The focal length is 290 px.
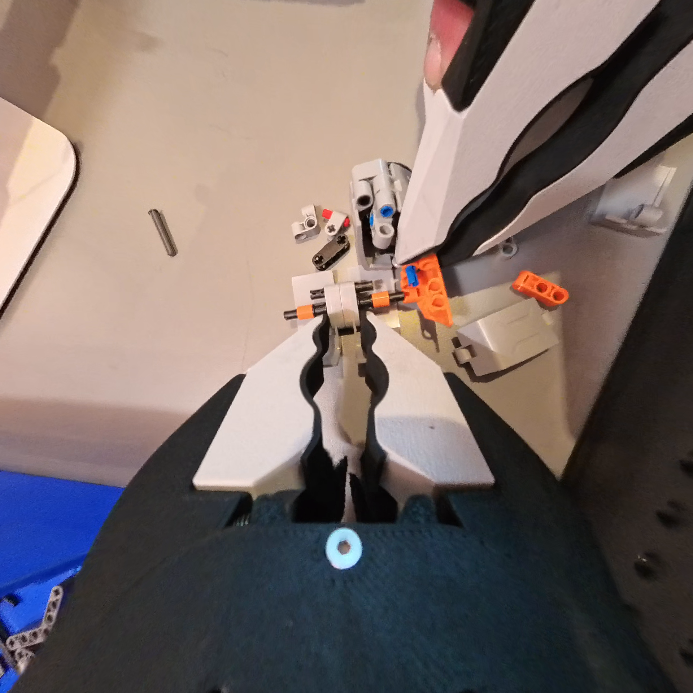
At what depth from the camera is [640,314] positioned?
13.4 cm

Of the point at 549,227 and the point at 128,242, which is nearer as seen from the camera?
the point at 549,227

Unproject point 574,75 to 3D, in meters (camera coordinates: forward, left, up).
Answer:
(0.067, -0.052, 0.062)

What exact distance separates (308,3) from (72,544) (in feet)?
0.990

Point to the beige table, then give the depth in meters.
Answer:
(210,112), 0.184 meters

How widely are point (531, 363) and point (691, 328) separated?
5.8 centimetres

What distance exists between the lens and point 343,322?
147mm

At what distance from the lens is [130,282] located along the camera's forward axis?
185 mm

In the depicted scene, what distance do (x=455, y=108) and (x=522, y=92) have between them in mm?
15

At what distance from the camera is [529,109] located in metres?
0.072

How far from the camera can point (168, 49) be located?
192mm

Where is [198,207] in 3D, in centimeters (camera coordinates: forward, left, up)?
(18.0, 9.2, 8.6)

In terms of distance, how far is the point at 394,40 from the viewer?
16.7cm

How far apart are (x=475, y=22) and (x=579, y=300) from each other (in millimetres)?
127

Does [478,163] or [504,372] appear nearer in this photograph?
[478,163]

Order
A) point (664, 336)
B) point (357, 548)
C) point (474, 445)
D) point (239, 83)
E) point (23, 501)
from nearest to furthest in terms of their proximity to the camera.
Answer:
point (357, 548)
point (474, 445)
point (664, 336)
point (23, 501)
point (239, 83)

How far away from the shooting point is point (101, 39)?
0.201 meters

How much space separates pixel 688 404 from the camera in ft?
0.380
